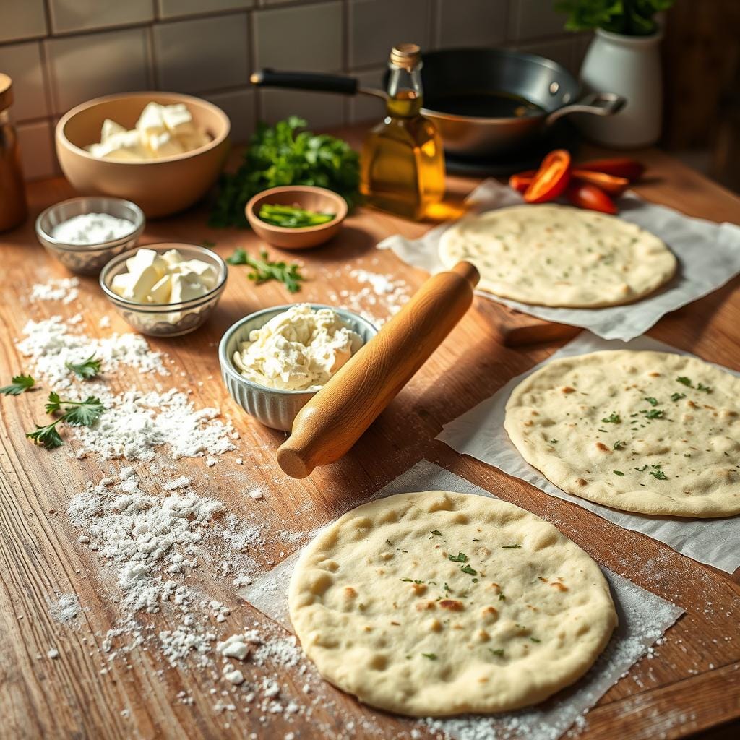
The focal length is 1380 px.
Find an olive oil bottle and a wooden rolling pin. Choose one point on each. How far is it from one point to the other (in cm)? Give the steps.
Olive oil bottle: at (403, 146), depth ≈ 138.3 cm
Wooden rolling pin: at (376, 373), depth ≈ 111.3 cm
Offset across the image ≈ 22.9 cm
Depth offset = 138.3 - 111.3 = 27.0 cm
Distance = sqrt(offset across the image^2 + depth offset^2) = sqrt(22.9^2 + 27.0^2) = 35.4 cm
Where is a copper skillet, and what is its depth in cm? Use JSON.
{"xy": [478, 96], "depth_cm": 153.8}
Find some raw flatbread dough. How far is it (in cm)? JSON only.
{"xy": [449, 606], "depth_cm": 99.4}
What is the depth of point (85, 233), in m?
1.31
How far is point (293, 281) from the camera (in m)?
1.32
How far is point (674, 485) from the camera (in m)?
1.09
